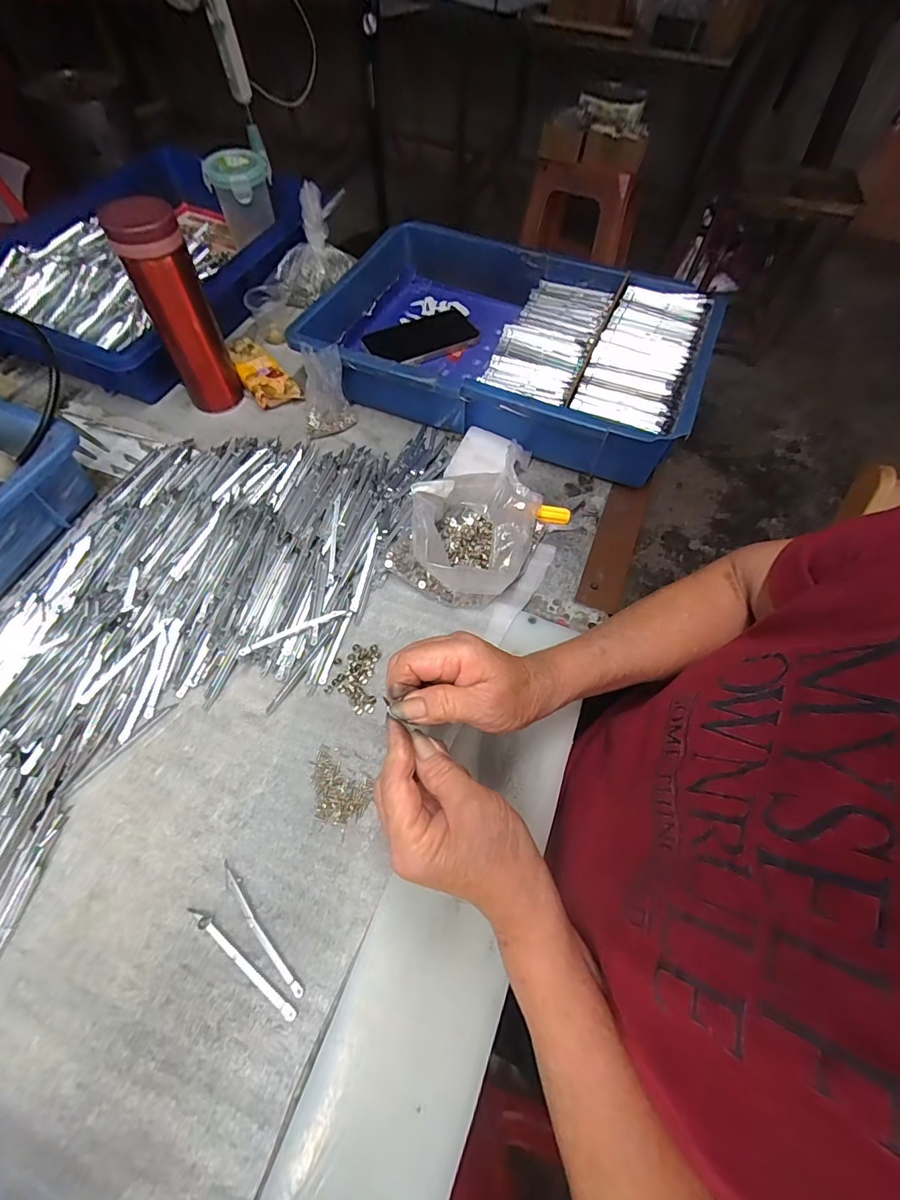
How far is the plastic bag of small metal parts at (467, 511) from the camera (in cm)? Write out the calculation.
Edge pixels: (509, 441), (428, 598)
Real span ≈ 16.3 cm
Apparent span = √((509 − 428)² + (598 − 441)²) = 177 px
Focal length ≈ 470 px
Depth = focal length × real span / apparent span = 470 × 16.3 / 177 = 43.3 cm
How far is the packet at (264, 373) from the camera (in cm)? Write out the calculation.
Edge pixels: (230, 340), (286, 404)
Real span ≈ 10.4 cm
Apparent span = √((286 − 230)² + (404 − 340)²) = 85 px
Depth = focal length × real span / apparent span = 470 × 10.4 / 85 = 57.5 cm
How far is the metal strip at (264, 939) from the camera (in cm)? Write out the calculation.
Edge pixels: (224, 866), (300, 1000)
Real span ≈ 10.1 cm
Apparent span = √((300 − 224)² + (1000 − 866)²) = 154 px
Depth = focal length × real span / apparent span = 470 × 10.1 / 154 = 30.8 cm
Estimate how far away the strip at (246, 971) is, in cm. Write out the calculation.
Edge pixels: (191, 909), (295, 1019)
Real span ≈ 9.7 cm
Apparent span = √((295 − 191)² + (1019 − 909)²) = 151 px
Depth = focal length × real span / apparent span = 470 × 9.7 / 151 = 30.2 cm
